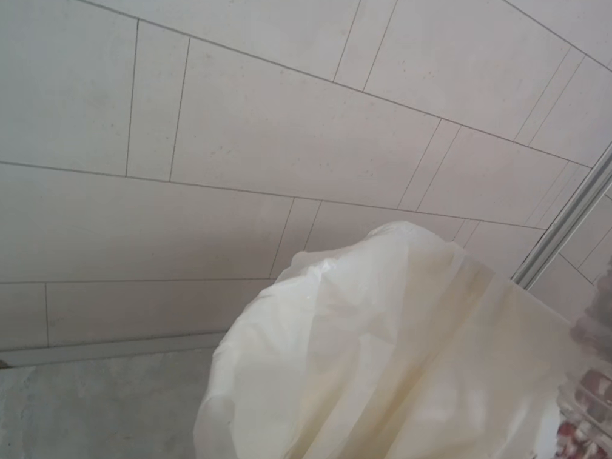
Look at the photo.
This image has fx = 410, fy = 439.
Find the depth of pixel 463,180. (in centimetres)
I'd estimate 57.9 cm.
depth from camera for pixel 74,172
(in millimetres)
It's roughly 420 mm from the lens.
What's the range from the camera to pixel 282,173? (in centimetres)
Pixel 282,173 sits about 48.0 cm away.
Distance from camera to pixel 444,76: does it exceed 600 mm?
No
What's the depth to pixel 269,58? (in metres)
Around 0.404 m.
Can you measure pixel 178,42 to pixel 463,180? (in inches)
Straight line: 15.7 in.
